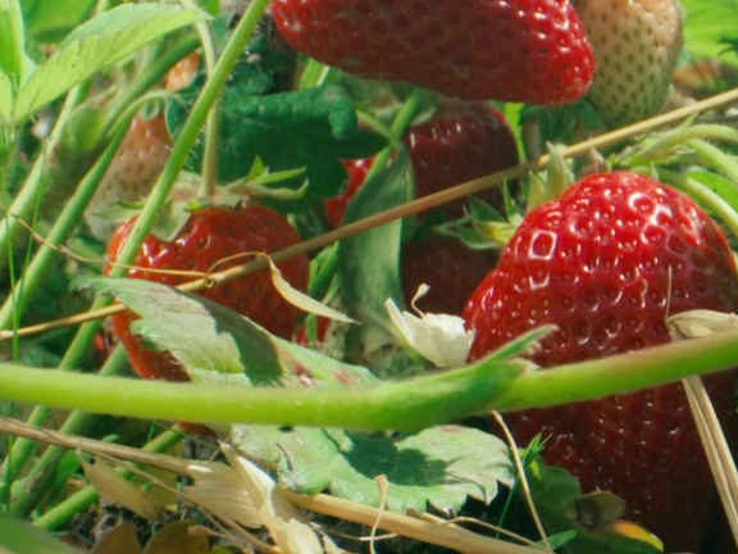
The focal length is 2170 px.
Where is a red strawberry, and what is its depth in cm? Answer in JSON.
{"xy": [614, 312], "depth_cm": 25.6}
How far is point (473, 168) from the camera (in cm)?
29.9
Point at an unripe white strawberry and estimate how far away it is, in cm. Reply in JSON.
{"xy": [629, 41], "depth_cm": 30.5}
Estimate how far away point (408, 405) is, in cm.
18.4
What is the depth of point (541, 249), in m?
0.261
